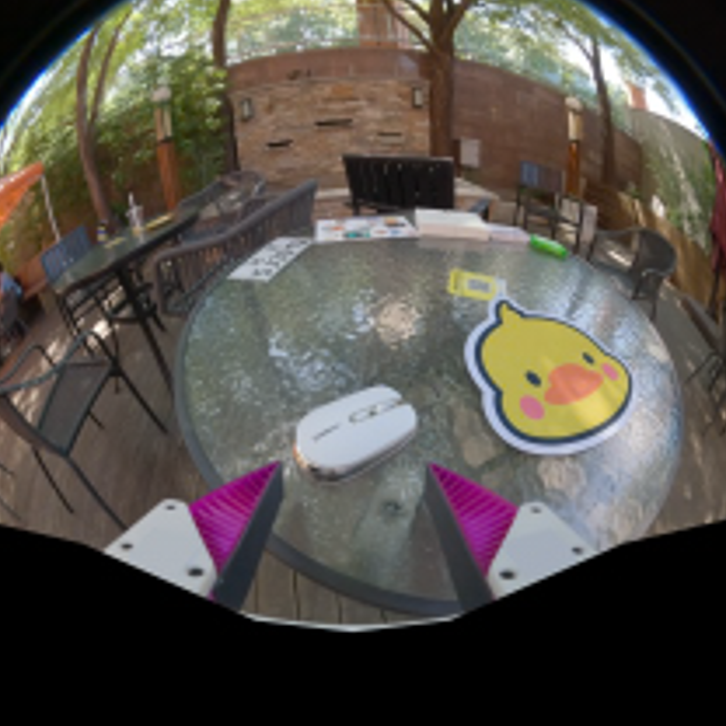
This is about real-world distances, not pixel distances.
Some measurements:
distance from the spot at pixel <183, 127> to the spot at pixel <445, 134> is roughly 3.38 meters
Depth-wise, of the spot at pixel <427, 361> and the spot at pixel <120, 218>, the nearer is the spot at pixel <427, 361>.
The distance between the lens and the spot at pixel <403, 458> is 0.23 meters.
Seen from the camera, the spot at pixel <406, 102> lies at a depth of 2.91 meters.
